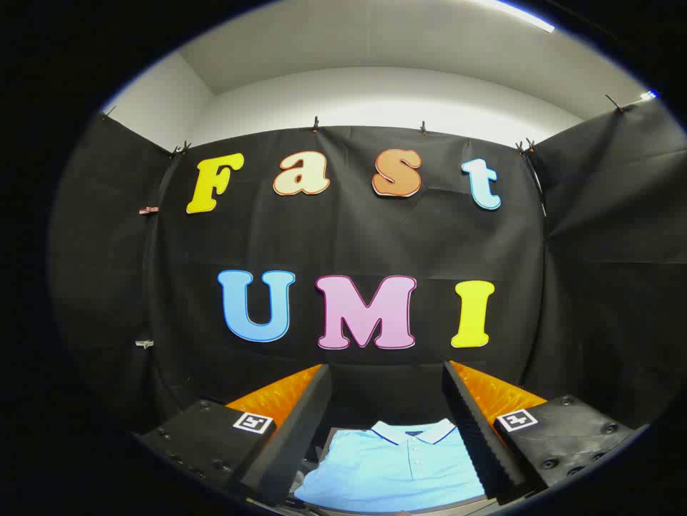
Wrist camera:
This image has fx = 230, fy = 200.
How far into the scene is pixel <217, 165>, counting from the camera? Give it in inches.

~39.3 inches

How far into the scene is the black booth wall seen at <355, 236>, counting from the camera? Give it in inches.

~34.1 inches

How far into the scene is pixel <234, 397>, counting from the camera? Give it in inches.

~29.2 inches

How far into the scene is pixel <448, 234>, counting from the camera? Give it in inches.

~33.0 inches

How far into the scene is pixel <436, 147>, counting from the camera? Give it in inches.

~36.8 inches

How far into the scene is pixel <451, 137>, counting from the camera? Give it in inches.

~37.3 inches

